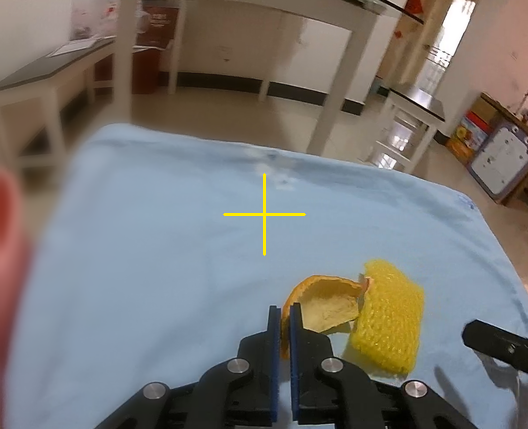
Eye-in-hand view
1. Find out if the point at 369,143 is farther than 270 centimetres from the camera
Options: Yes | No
No
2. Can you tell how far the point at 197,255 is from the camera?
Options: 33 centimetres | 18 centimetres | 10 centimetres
18 centimetres
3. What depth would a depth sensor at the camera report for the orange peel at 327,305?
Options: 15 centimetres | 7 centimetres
15 centimetres
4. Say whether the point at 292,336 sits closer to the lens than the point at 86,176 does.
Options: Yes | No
Yes
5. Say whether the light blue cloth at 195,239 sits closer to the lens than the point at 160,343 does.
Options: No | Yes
No
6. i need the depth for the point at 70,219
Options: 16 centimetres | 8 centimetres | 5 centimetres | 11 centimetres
16 centimetres
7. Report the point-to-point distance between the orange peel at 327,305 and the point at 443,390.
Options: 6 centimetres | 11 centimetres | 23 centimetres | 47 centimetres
11 centimetres
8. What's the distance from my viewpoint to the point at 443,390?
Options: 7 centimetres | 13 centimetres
13 centimetres
